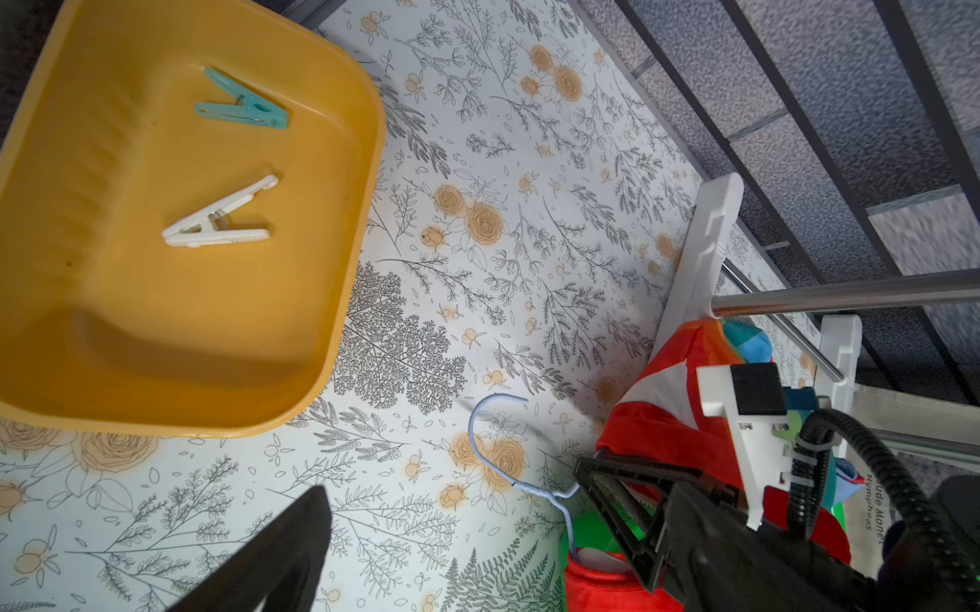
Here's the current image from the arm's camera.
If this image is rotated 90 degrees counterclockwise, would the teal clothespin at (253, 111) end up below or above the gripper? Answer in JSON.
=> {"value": "below"}
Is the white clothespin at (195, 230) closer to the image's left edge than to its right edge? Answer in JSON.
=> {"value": "yes"}
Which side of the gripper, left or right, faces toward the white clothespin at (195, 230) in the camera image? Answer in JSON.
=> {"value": "left"}
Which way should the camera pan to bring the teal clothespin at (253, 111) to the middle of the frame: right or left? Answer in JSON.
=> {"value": "left"}
